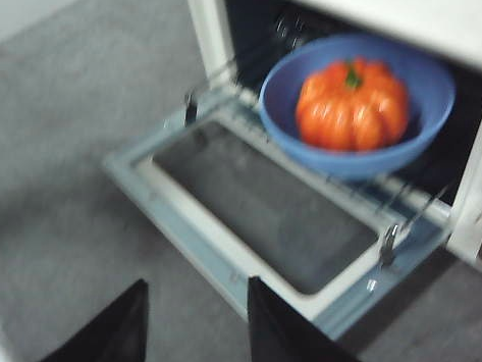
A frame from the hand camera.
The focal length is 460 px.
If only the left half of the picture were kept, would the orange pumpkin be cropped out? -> Yes
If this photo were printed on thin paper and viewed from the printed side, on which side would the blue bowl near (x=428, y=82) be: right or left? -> Right
